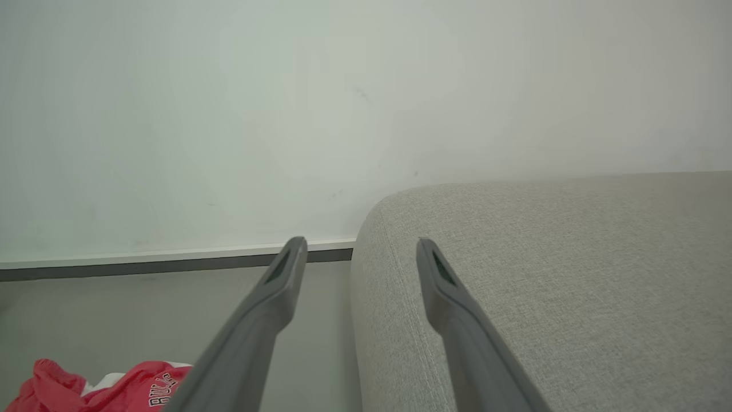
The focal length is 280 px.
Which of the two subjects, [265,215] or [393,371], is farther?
[265,215]

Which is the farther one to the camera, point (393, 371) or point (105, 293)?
point (105, 293)

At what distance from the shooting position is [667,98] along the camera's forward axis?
1.998 feet

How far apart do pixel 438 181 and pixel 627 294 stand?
500 mm

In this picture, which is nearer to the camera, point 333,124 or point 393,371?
point 393,371

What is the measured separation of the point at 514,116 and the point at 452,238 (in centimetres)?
46.9

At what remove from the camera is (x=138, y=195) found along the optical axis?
2.019 feet

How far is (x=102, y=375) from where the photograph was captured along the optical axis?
0.510 metres

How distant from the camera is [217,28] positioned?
46.4 centimetres

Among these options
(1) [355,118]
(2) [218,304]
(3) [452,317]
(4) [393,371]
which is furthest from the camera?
(2) [218,304]

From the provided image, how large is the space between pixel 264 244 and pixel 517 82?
0.695m

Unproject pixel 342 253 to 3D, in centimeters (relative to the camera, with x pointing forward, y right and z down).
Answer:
(77.5, -6.5, 6.9)

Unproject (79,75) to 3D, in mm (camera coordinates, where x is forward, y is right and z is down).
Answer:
(473, -518, -278)

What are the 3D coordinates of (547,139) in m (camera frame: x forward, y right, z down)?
(0.649, 0.431, -0.212)

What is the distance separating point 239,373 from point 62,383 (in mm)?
444

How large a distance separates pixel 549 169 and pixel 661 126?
0.294 metres

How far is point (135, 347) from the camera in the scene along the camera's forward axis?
0.562m

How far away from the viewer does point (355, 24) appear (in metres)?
0.484

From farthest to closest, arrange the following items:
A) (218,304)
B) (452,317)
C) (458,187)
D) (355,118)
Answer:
(218,304), (355,118), (458,187), (452,317)

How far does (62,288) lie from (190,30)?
72.9 centimetres

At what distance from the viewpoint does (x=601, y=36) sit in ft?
1.725

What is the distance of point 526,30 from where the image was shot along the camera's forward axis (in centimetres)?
51.3

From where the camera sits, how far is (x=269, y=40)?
0.484 metres
